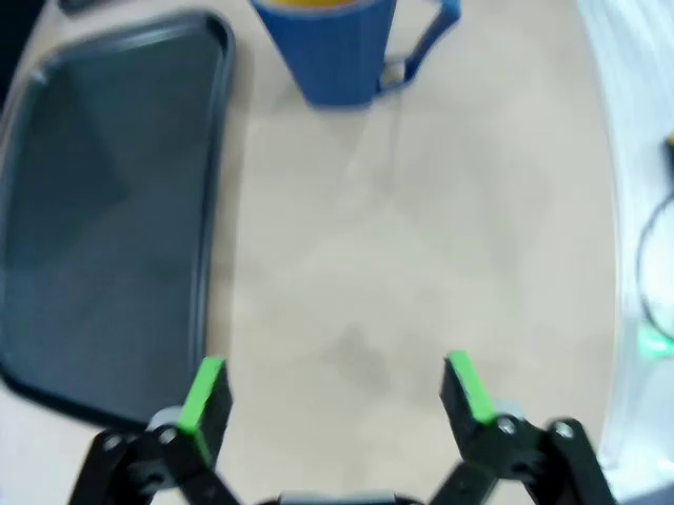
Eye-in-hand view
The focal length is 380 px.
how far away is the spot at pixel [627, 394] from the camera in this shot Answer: 22.6 centimetres.
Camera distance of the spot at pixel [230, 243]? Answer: 25.1 centimetres.
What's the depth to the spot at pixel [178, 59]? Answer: 26.6 centimetres.
